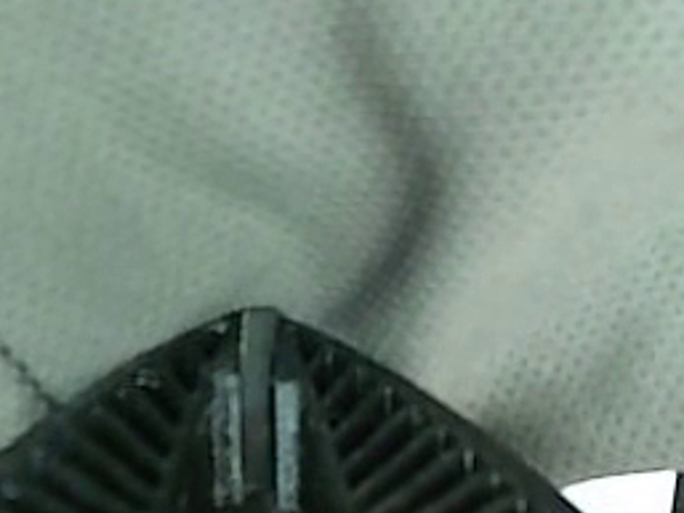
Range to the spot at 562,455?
~6.3 in

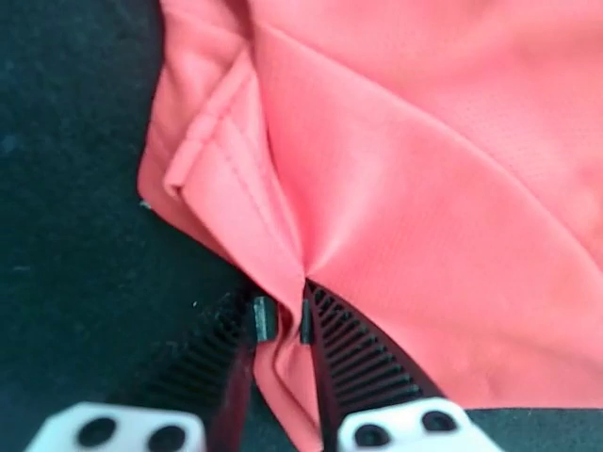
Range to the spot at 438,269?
~5.4 in

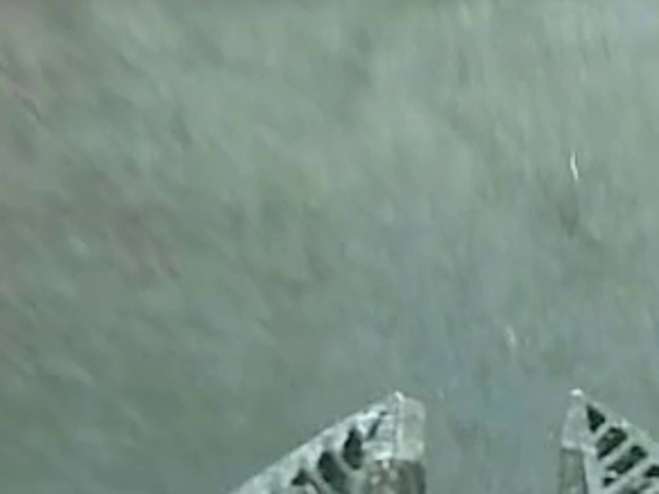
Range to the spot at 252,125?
~8.2 in

